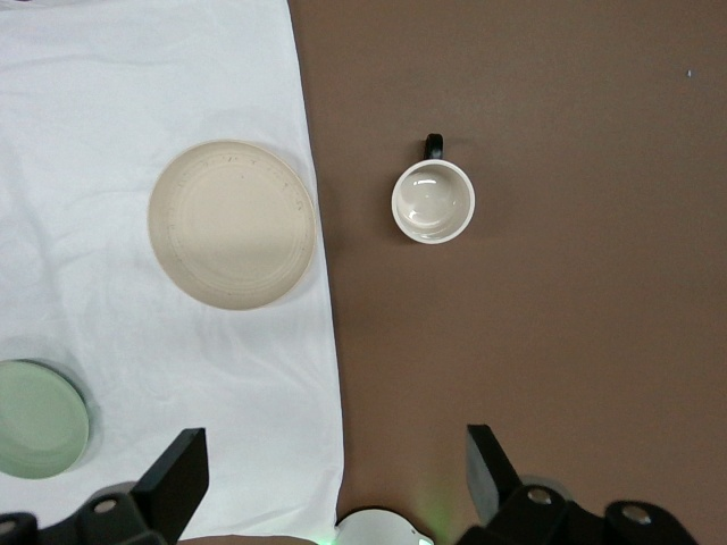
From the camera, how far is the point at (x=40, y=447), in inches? 27.1 inches
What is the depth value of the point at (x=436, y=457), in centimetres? 67.0 centimetres
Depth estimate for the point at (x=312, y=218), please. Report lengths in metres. 0.583 metres
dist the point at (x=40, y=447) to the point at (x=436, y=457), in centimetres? 62.3 centimetres
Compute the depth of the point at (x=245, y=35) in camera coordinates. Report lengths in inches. 21.5 inches
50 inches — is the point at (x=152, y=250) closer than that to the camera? Yes
